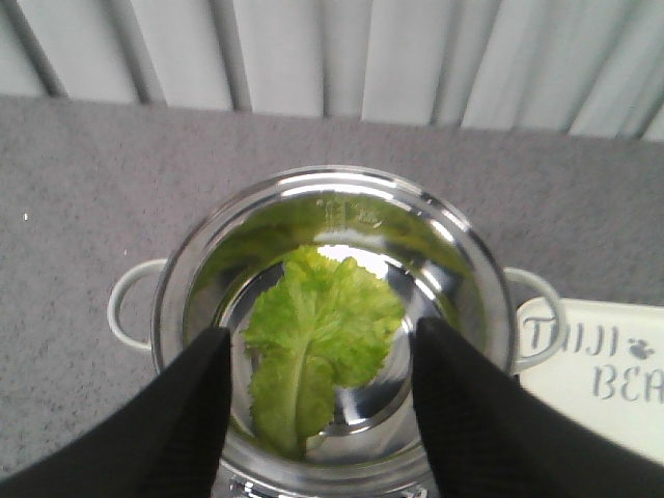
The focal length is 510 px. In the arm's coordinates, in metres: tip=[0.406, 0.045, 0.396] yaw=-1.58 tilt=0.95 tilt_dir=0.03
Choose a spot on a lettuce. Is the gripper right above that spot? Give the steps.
Lettuce: pixel (322, 327)
Going straight down, the gripper lands at: (332, 474)
Error right in the picture: about -0.006 m
Error up in the picture: about 0.107 m
Picture right, in the arm's axes = (cos(yaw), sin(yaw)) = (cos(-1.58), sin(-1.58)) = (-0.009, -1.000)
Picture up, in the arm's axes = (-sin(yaw), cos(yaw)) = (1.000, -0.009)
Move = error right * picture right + error up * picture up = -0.006 * (-0.009, -1.000) + 0.107 * (1.000, -0.009) = (0.107, 0.005) m
New position = tip + move = (0.406, 0.045) + (0.107, 0.005) = (0.513, 0.050) m
Distance to move = sqrt(0.107^2 + 0.005^2) = 0.107 m
Lined up (within 0.02 m)? 0.107 >= 0.02, so no
